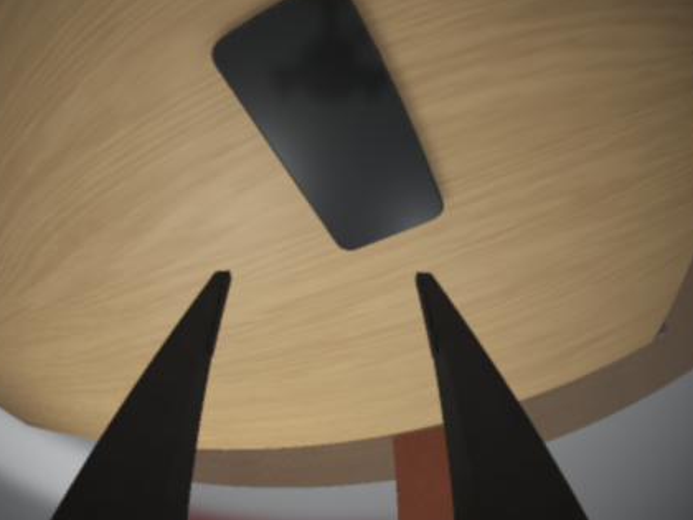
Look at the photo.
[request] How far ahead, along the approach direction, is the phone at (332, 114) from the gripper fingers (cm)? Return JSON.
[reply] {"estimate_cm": 9.2}
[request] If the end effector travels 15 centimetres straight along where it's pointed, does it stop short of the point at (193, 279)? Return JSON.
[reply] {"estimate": false}
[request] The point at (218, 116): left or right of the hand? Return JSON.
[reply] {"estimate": "left"}
